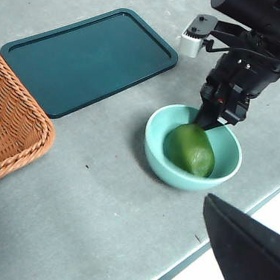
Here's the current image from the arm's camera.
Along the line the hand is pointing, how far ahead of the fingertips does the dark green tray at x=91, y=57 lie, in inches? Number only.
17.4
In which direction and by how much should the end effector translate sideways to align with the dark green tray at x=91, y=57, in inches?
left: 0.4
